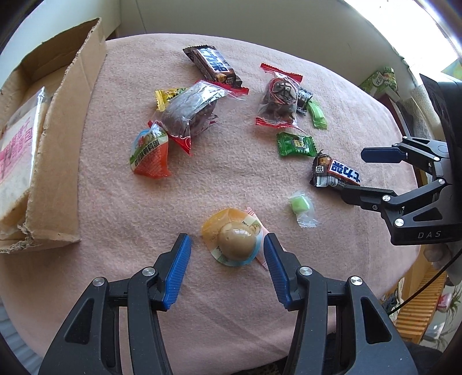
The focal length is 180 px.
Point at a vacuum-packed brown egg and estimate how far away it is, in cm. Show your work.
Pixel: (236, 238)
Endpoints: (228, 259), (243, 223)
Size in pixels = √((243 - 228)² + (259 - 223)²) = 39 px
True size ≈ 2.7 cm
Depth = focal length · true size / size in pixels = 180 · 2.7 / 39 = 12.5 cm
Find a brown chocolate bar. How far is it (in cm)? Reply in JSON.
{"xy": [207, 57], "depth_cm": 14.8}
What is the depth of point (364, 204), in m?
0.11
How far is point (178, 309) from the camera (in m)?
0.10
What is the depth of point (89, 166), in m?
0.11
